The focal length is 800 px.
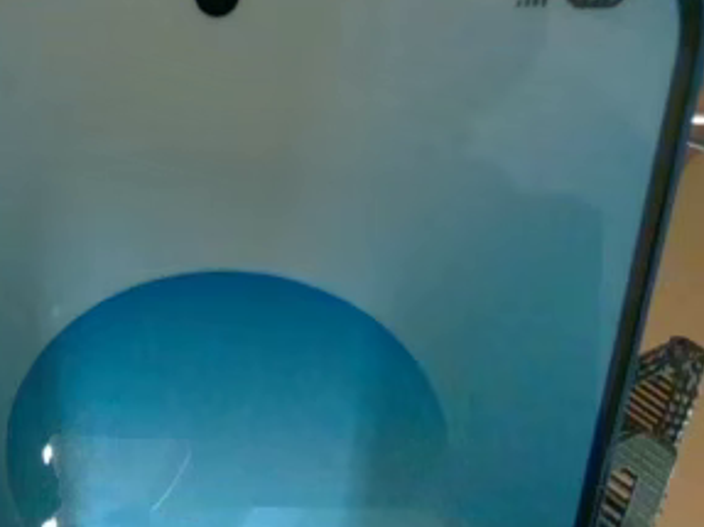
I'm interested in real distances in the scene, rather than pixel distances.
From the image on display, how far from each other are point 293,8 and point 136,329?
3.2 cm

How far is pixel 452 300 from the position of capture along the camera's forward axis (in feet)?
0.250

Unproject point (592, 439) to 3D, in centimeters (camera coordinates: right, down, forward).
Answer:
(2.4, 1.8, 8.4)

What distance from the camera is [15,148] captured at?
6.6 cm

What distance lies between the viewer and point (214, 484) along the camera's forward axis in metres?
0.081

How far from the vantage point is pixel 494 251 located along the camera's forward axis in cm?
7.5

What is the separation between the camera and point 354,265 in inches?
2.91

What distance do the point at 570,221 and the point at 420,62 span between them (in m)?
0.020

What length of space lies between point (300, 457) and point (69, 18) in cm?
4.7

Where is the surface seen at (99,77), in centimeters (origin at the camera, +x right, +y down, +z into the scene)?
(-2.1, -1.5, 6.5)

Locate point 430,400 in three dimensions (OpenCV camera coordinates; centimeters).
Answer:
(0.7, 1.4, 8.0)

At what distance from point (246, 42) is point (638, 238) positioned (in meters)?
0.039

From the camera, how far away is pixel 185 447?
0.079 m

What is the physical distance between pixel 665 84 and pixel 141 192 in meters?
0.045

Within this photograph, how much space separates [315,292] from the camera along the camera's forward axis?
75 mm

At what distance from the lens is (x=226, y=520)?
0.082m

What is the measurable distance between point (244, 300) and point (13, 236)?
22 mm

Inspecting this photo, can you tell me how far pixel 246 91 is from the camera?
0.067 meters
